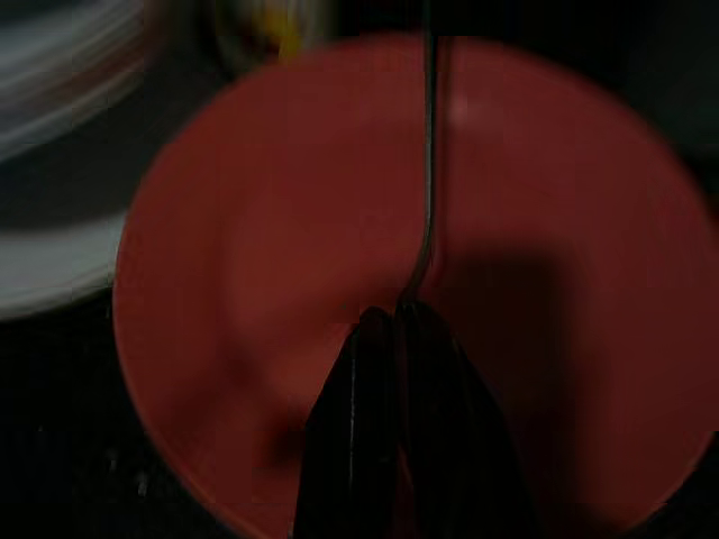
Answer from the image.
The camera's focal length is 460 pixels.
Is the surface at (691, 458) less than 8.2 centimeters from the camera? Answer: no
How big is the depth gap between the surface at (26, 286) and the surface at (394, 362)? In cm, please. Answer: 11.1
Where along the depth axis is the surface at (638, 450), counting from the camera? In cm, please. Answer: 12.9
For this image, is the surface at (54, 122) less than 20 centimeters away from the camera? Answer: yes
